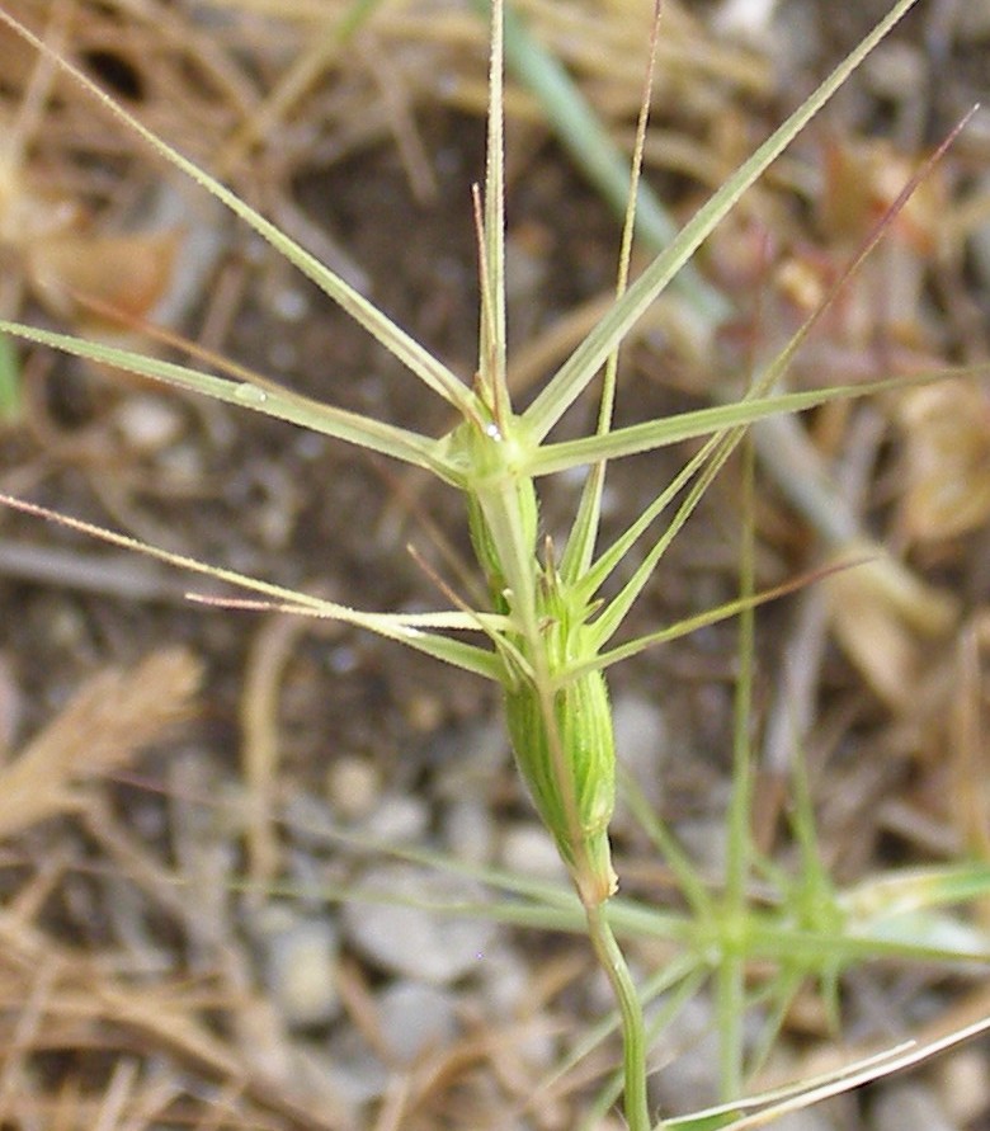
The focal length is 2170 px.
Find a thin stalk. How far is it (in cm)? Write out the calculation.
Pixel: (739, 809)
Opposite edges: (729, 1098), (749, 443)
Apparent size = sqrt((749 - 729)**2 + (1098 - 443)**2) = 655 px
Actual size ~ 3.7 cm
Depth = focal length * actual size / apparent size = 2170 * 3.7 / 655 = 12.3 cm
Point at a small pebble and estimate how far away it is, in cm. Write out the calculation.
Pixel: (418, 924)
Opposite edges: (345, 904), (486, 947)
Apparent size = sqrt((486 - 345)**2 + (947 - 904)**2) = 147 px
Actual size ~ 1.1 cm
Depth = focal length * actual size / apparent size = 2170 * 1.1 / 147 = 16.2 cm
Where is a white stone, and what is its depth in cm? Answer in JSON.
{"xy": [415, 1019], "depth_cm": 15.4}
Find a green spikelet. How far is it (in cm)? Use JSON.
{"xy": [571, 773], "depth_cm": 9.6}
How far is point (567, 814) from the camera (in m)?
0.10
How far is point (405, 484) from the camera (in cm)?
16.4
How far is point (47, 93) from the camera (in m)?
0.16
